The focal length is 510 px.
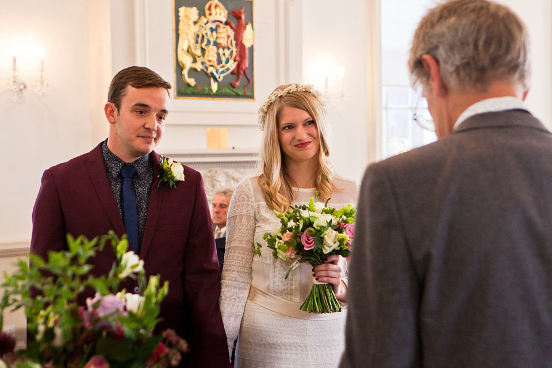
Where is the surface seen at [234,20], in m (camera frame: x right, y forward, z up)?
(-0.48, 5.96, 1.90)

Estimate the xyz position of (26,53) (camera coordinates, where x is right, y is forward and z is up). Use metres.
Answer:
(-2.49, 5.12, 1.30)

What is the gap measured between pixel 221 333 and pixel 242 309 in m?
0.24

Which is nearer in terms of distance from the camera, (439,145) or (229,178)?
(439,145)

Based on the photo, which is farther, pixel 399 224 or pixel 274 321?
pixel 274 321

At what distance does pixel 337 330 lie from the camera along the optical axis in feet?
8.02

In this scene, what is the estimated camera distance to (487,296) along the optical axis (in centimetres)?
101

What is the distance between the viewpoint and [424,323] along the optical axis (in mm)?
1047

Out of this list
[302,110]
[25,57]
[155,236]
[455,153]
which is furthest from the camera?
[25,57]

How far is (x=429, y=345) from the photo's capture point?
3.44ft

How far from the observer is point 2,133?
5.04 meters

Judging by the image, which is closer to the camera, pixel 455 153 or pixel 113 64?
pixel 455 153

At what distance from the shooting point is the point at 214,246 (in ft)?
7.73

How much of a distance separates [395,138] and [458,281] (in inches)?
371

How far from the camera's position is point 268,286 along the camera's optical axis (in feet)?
8.09

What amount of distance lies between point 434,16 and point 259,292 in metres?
1.67

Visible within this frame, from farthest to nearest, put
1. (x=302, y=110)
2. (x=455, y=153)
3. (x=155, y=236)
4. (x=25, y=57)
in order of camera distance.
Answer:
1. (x=25, y=57)
2. (x=302, y=110)
3. (x=155, y=236)
4. (x=455, y=153)

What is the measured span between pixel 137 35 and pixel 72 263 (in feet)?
12.7

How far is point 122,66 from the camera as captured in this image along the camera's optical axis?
5.42 meters

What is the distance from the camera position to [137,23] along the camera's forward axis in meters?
5.45

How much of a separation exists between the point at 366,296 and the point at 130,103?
1526mm

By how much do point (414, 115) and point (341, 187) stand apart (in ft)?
3.86

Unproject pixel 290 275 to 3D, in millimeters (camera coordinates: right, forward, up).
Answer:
(71, 2473, -439)
